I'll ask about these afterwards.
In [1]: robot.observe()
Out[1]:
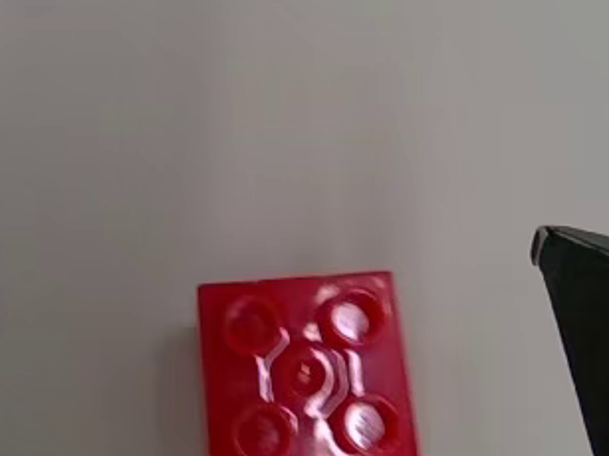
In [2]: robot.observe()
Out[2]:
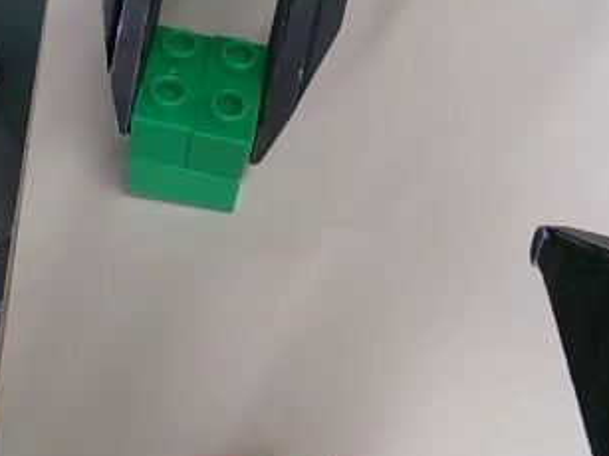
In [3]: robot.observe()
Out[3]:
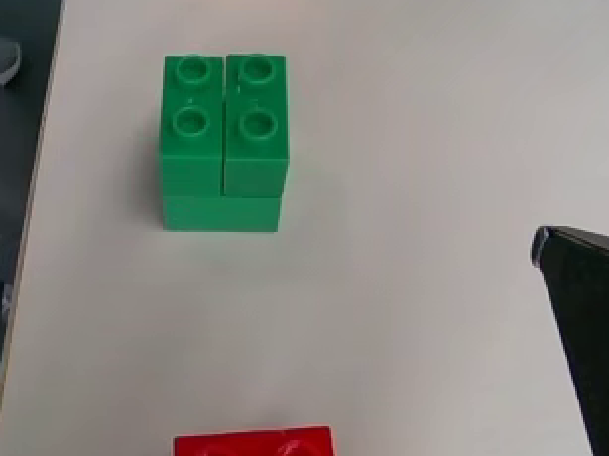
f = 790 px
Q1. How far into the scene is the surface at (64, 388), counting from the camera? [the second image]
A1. roughly 207 mm

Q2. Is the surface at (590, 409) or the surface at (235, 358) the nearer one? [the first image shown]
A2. the surface at (590, 409)

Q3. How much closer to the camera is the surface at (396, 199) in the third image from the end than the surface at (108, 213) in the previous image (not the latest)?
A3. 67 mm

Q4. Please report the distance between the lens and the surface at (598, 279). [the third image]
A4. roughly 93 mm

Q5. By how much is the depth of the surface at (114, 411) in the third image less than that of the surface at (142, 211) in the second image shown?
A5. 34 mm

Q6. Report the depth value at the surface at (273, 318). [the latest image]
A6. roughly 220 mm

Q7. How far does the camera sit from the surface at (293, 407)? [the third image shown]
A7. roughly 207 mm

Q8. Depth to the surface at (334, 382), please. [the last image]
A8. roughly 212 mm

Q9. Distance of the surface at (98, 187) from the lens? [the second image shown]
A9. roughly 240 mm

